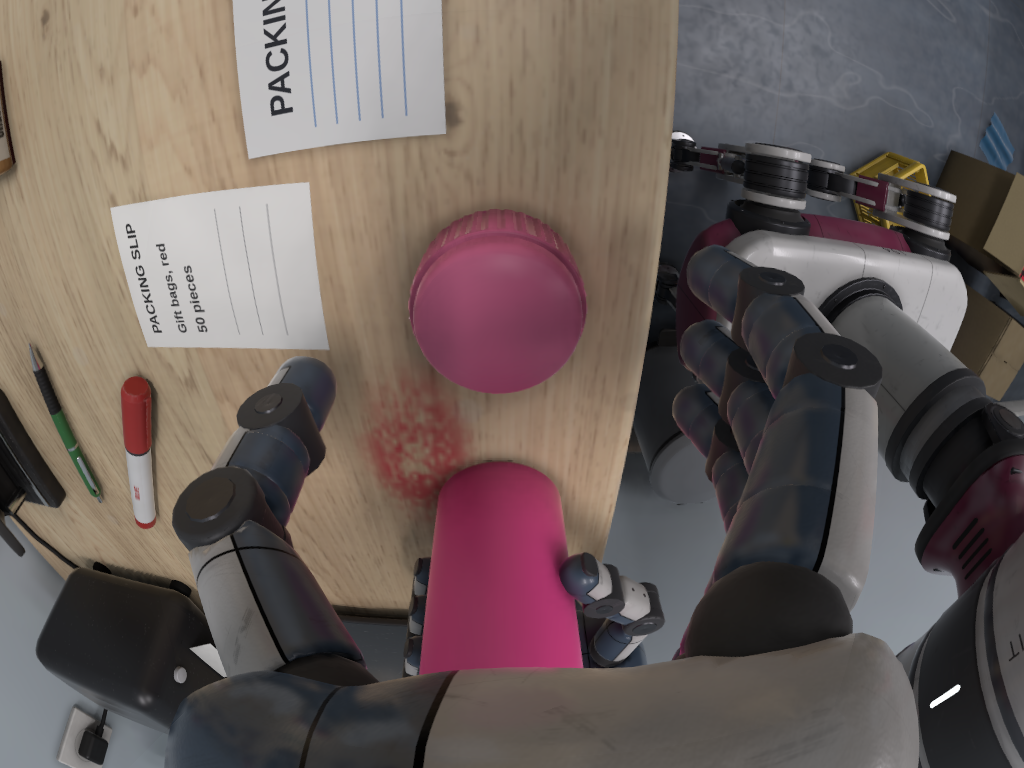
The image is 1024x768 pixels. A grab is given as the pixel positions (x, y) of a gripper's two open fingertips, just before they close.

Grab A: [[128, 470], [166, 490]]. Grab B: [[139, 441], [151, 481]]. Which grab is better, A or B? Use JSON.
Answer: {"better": "A", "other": "too_narrow"}

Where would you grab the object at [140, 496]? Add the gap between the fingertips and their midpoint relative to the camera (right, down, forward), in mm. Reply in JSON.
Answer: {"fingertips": [[116, 441], [176, 469]], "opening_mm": 48, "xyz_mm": [-226, 44, 231]}

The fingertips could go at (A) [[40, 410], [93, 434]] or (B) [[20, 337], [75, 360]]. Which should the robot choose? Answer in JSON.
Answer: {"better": "A", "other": "off_balance"}

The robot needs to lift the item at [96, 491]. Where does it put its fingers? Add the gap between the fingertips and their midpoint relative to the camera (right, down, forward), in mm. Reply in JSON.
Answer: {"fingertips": [[54, 438], [91, 429]], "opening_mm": 56, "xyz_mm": [-298, 34, 224]}

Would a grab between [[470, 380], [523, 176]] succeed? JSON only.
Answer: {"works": true}

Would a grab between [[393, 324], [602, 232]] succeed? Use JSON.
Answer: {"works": true}

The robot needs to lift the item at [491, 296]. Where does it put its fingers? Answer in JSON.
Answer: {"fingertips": [[386, 291], [609, 289]]}

